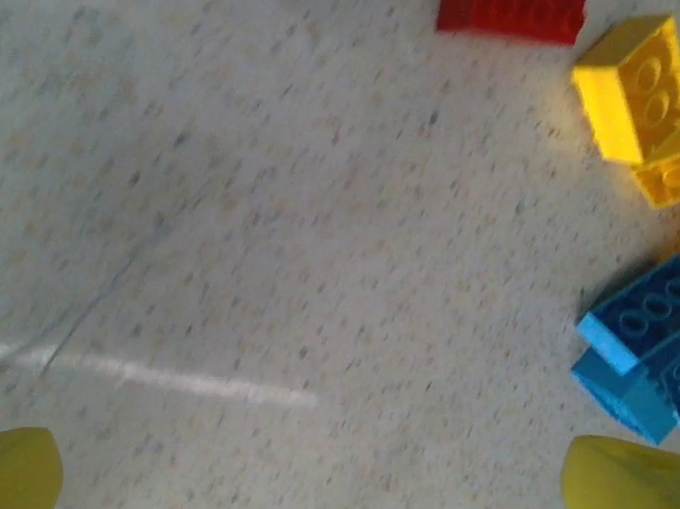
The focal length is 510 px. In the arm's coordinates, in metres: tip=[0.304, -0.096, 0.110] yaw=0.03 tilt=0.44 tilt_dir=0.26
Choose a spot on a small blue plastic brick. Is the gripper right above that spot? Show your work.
Small blue plastic brick: pixel (636, 320)
Where the gripper would land: (192, 276)
Offset right in the image ≈ 0.213 m
Offset up in the image ≈ -0.048 m
Image right, in the arm's axes = (cos(yaw), sin(yaw)) = (cos(0.03), sin(0.03)) = (1.000, 0.030)
Image up, in the arm's axes = (-sin(yaw), cos(yaw)) = (-0.030, 1.000)
Move = offset right × image right + offset up × image up = 0.213 × (1.000, 0.030) + (-0.048) × (-0.030, 1.000) = (0.214, -0.042) m
Target = tip + move = (0.304, -0.096) + (0.214, -0.042) = (0.518, -0.138) m
Distance to move = √(0.214² + (-0.042)²) = 0.218 m
Lined up (within 0.02 m)? 0.218 ≥ 0.02, so no
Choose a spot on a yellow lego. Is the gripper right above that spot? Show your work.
Yellow lego: pixel (631, 82)
Where the gripper would land: (192, 276)
Offset right in the image ≈ 0.168 m
Offset up in the image ≈ 0.064 m
Image right, in the arm's axes = (cos(yaw), sin(yaw)) = (cos(0.03), sin(0.03)) = (1.000, 0.030)
Image up, in the arm's axes = (-sin(yaw), cos(yaw)) = (-0.030, 1.000)
Move = offset right × image right + offset up × image up = 0.168 × (1.000, 0.030) + 0.064 × (-0.030, 1.000) = (0.166, 0.069) m
Target = tip + move = (0.304, -0.096) + (0.166, 0.069) = (0.470, -0.027) m
Distance to move = √(0.166² + 0.069²) = 0.180 m
Lined up (within 0.02 m)? 0.180 ≥ 0.02, so no
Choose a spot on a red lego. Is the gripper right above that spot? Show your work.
Red lego: pixel (529, 0)
Where the gripper would land: (192, 276)
Offset right in the image ≈ 0.115 m
Offset up in the image ≈ 0.090 m
Image right, in the arm's axes = (cos(yaw), sin(yaw)) = (cos(0.03), sin(0.03)) = (1.000, 0.030)
Image up, in the arm's axes = (-sin(yaw), cos(yaw)) = (-0.030, 1.000)
Move = offset right × image right + offset up × image up = 0.115 × (1.000, 0.030) + 0.090 × (-0.030, 1.000) = (0.112, 0.093) m
Target = tip + move = (0.304, -0.096) + (0.112, 0.093) = (0.416, -0.003) m
Distance to move = √(0.112² + 0.093²) = 0.146 m
Lined up (within 0.02 m)? 0.146 ≥ 0.02, so no
